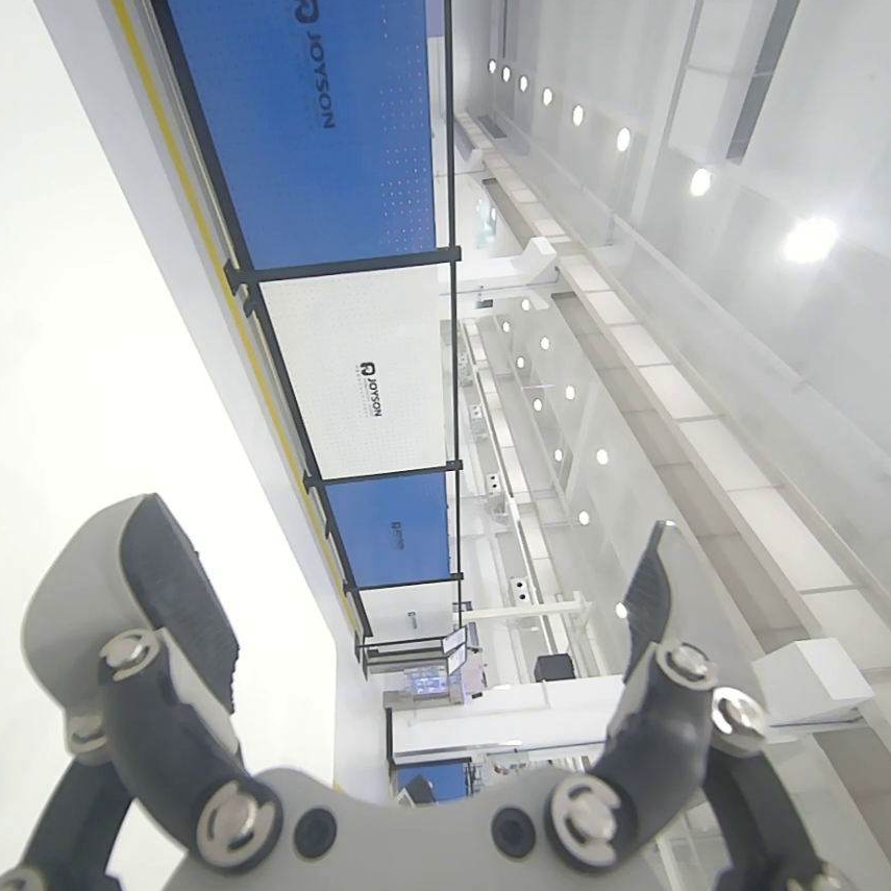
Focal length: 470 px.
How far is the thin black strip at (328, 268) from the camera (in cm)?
208.4
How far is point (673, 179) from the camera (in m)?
4.575
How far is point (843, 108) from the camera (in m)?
3.041
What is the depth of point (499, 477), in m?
6.572
